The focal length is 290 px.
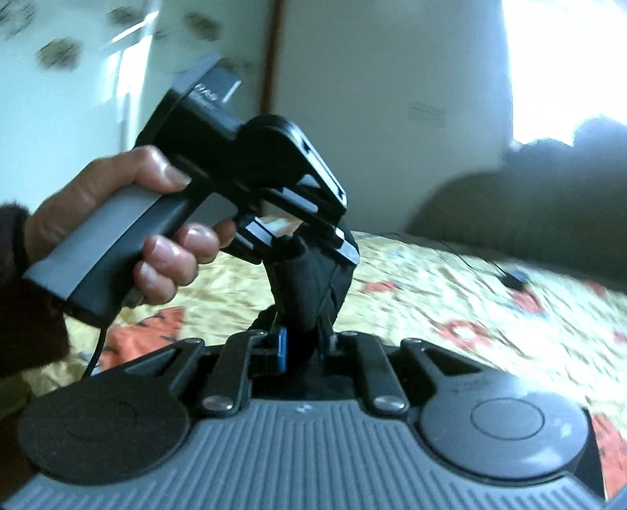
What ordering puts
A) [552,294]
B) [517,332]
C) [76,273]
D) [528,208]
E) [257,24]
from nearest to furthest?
[76,273]
[517,332]
[552,294]
[528,208]
[257,24]

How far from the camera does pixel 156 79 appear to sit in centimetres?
74.7

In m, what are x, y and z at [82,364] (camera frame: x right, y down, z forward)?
(-0.238, 0.120, 0.226)

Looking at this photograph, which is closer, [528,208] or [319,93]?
[528,208]

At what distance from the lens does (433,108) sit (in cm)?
108.3

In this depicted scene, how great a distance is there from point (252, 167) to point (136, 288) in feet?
0.28

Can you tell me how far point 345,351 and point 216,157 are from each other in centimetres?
11.6

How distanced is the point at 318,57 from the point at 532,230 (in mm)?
1273

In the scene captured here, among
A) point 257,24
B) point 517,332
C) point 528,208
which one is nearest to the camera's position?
point 517,332

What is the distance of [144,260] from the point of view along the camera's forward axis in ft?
0.40

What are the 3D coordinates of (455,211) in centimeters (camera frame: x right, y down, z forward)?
(62.6, -16.9, 111.0)

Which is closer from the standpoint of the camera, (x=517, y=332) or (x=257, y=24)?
(x=517, y=332)

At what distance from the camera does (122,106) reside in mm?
651

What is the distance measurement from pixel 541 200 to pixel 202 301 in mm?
1294

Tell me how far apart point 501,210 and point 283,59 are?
1.27 meters

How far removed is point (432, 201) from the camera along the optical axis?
115.3 cm

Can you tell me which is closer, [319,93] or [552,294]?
[552,294]

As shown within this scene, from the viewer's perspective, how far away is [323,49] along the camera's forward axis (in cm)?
119.3

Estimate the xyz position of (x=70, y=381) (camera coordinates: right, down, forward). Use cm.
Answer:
(-23.7, 13.0, 20.1)

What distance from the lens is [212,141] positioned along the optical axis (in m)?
0.14

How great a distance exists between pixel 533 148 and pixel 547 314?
87.8cm

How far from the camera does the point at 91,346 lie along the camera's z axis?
0.856ft

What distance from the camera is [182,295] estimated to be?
41.2cm
